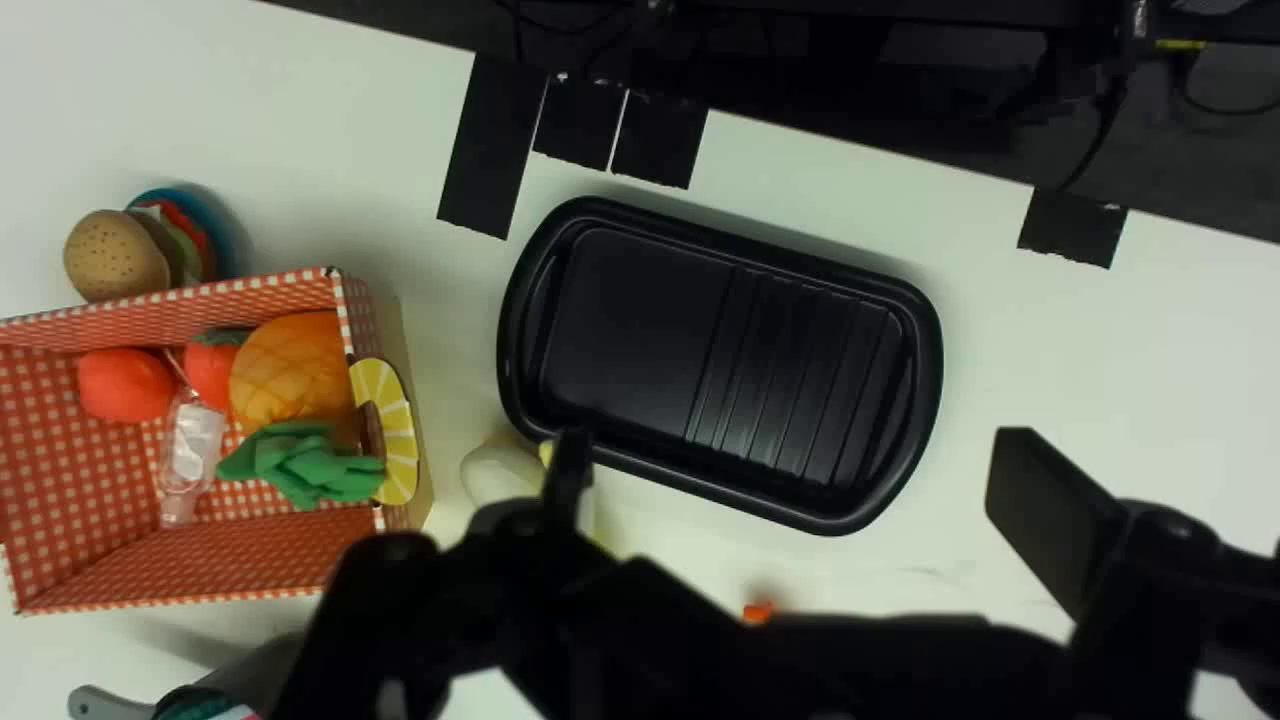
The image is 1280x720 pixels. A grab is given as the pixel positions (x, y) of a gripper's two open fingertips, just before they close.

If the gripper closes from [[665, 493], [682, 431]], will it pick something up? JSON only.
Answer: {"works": true}

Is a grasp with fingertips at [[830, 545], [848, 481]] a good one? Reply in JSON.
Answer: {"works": false, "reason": "slips"}

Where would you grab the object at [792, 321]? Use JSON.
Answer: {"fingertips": [[672, 493], [689, 433]]}

